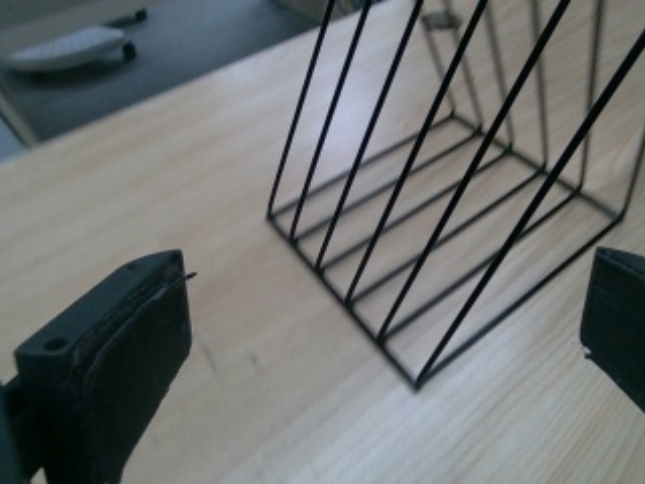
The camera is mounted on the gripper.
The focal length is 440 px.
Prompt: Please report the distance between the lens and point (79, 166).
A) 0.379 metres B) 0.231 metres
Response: A) 0.379 metres

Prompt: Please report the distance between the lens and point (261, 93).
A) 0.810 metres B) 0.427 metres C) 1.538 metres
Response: B) 0.427 metres

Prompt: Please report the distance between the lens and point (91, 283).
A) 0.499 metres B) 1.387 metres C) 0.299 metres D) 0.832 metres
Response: C) 0.299 metres

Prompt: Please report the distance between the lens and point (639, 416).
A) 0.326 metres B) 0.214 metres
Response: B) 0.214 metres

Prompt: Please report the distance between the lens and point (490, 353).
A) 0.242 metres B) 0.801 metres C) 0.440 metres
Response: A) 0.242 metres

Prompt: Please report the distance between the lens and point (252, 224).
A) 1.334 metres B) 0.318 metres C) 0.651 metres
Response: B) 0.318 metres

